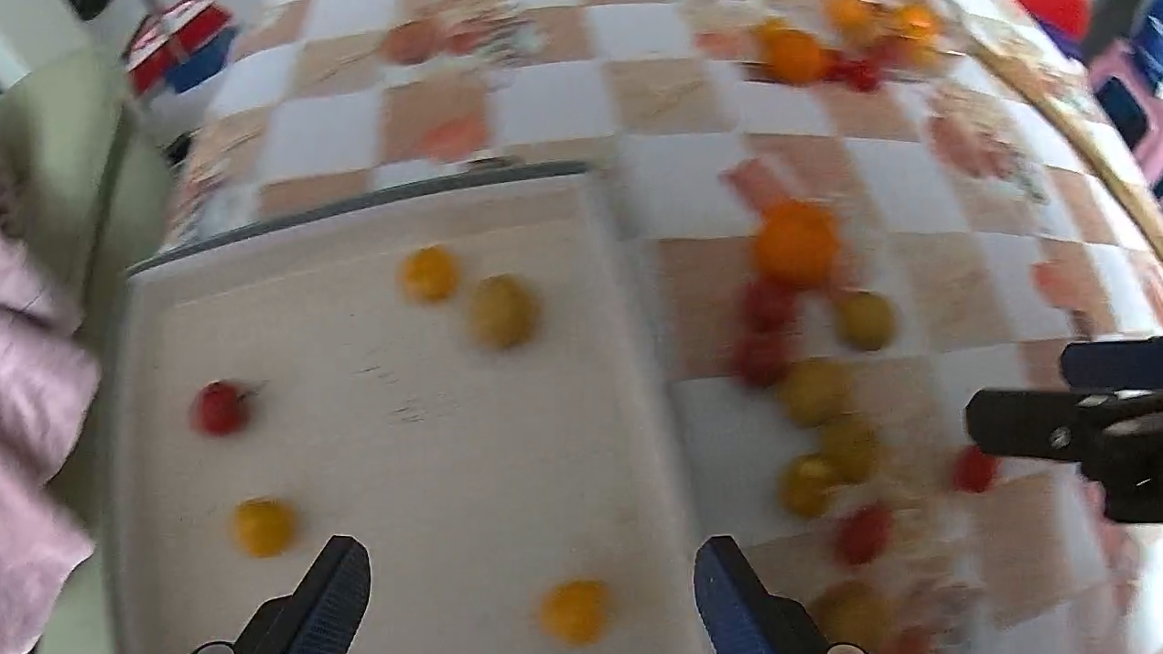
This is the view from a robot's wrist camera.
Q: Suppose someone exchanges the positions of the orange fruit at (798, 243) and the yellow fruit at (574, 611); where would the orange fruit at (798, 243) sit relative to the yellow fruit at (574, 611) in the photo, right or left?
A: left
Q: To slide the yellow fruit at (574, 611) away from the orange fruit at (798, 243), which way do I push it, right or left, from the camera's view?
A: left
